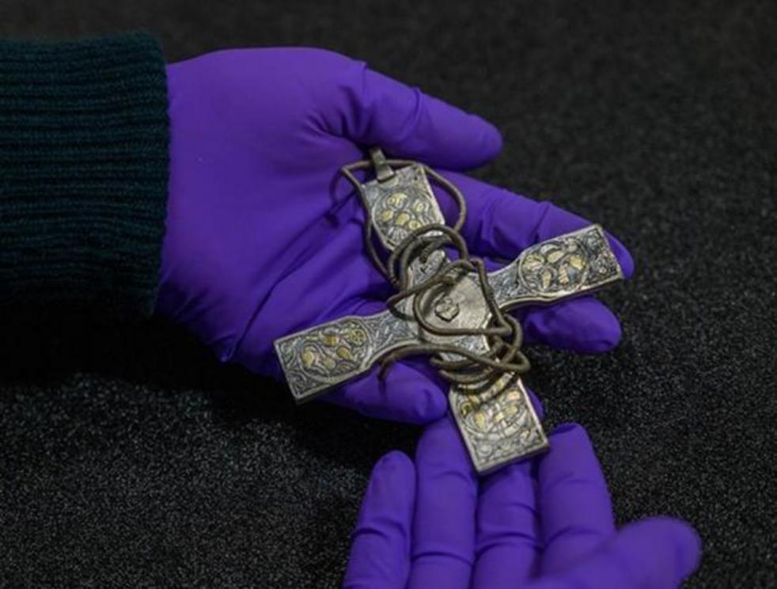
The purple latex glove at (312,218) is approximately 0.11 m in width.
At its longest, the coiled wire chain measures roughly 0.08 m.
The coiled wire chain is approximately 0.04 m in width.
